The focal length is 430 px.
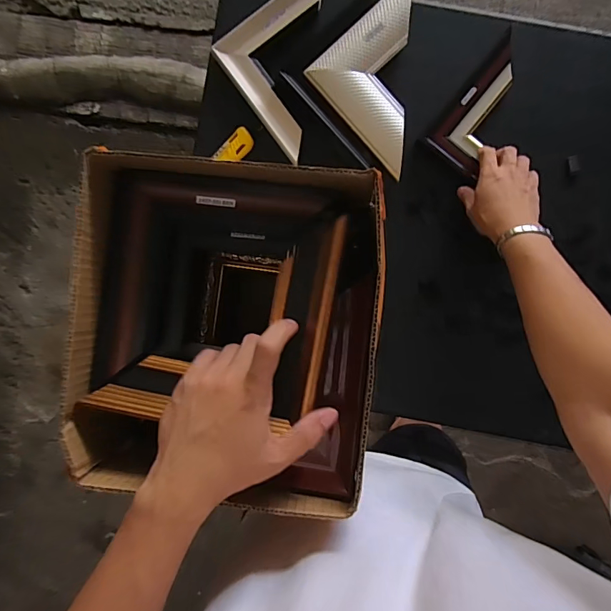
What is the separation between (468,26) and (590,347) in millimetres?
478

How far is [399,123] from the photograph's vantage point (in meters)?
0.585

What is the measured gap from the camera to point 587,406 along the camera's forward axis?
338 mm

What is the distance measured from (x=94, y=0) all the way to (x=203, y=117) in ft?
3.675

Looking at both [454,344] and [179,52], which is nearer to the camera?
[454,344]

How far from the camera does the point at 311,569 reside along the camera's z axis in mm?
338

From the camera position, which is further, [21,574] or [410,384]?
[21,574]

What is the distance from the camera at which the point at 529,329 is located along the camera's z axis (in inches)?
16.49

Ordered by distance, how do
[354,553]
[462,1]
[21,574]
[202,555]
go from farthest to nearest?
1. [21,574]
2. [462,1]
3. [202,555]
4. [354,553]

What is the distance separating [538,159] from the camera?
70.3 cm

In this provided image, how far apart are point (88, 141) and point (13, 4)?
500mm

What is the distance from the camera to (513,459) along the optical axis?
4.214 ft

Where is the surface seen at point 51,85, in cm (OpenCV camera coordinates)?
(-77.5, -67.5, 135.2)

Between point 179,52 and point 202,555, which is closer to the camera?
point 202,555

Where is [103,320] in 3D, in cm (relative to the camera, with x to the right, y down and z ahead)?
(-18.3, 1.4, 39.7)

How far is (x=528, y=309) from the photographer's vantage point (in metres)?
0.418

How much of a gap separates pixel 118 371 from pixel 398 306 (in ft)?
1.294

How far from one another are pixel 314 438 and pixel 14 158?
1.488 m

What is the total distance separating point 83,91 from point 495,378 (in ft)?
4.691

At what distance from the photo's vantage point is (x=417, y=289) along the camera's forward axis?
0.622m

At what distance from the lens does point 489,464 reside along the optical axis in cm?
133.2

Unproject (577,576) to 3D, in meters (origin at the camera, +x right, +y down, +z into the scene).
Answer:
(0.181, 0.180, 0.273)

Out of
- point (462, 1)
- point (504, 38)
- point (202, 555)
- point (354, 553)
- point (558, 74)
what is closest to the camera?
point (354, 553)
